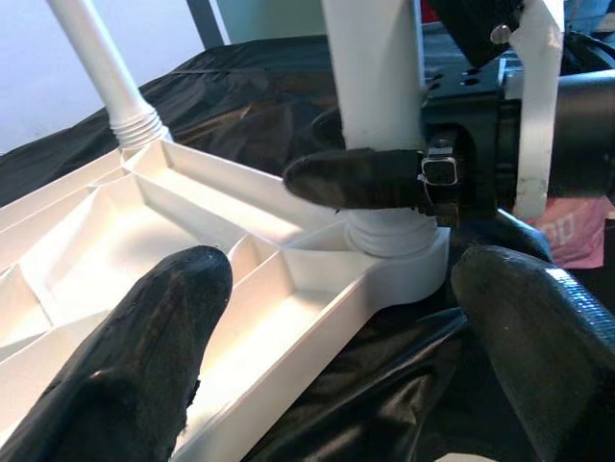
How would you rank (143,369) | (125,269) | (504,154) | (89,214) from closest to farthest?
(143,369), (504,154), (125,269), (89,214)

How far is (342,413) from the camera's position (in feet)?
0.485

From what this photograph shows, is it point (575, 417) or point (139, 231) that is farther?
point (139, 231)

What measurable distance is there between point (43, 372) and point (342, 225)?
140mm

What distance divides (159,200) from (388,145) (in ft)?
0.637

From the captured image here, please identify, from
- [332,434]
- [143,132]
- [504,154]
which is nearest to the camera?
[504,154]

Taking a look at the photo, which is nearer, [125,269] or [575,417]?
[575,417]

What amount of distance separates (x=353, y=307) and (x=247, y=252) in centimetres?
6.2

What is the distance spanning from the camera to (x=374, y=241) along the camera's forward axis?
0.165 m

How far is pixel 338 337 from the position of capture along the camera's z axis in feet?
0.529

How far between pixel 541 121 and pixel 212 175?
8.76 inches

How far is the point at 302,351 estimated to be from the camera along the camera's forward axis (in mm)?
145

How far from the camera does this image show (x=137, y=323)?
0.064 meters

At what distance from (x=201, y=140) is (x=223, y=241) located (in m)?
0.192

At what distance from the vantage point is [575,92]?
115 millimetres

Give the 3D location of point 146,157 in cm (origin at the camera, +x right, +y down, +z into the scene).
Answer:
(-13.9, -6.3, 32.8)

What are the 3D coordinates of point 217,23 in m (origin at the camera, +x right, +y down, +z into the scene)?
(-0.197, -0.434, 0.810)

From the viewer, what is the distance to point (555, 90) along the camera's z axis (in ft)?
0.353

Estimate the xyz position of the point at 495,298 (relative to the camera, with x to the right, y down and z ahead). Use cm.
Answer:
(4.0, 1.5, 8.5)

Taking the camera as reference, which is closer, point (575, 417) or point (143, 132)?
point (575, 417)

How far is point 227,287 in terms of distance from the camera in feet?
0.330

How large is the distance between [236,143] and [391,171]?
0.249 m

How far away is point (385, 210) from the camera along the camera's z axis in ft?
0.514
